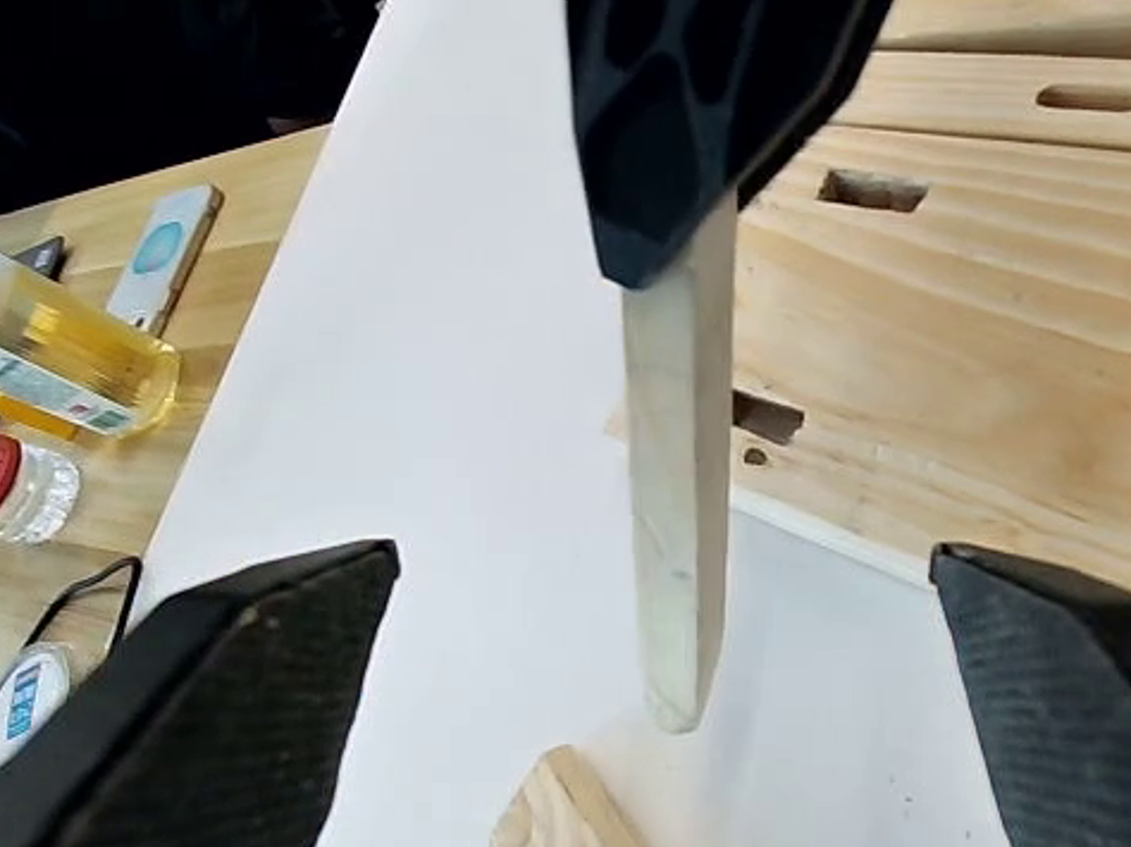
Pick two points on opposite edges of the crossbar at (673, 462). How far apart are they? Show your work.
Real span ≈ 1.6 cm
Edge pixels: (629, 462), (729, 464)
Span in pixels = sqrt((729 - 629)^2 + (464 - 462)^2) = 100 px
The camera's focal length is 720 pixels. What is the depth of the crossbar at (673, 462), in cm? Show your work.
Distance from the camera = focal length * real span / span in pixels = 720 * 1.6 / 100 = 11.5 cm
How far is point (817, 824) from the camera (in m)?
0.214
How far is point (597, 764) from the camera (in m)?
0.249
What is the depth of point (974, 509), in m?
0.196
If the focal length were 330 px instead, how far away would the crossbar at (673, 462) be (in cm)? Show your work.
Distance from the camera = focal length * real span / span in pixels = 330 * 1.6 / 100 = 5.3 cm
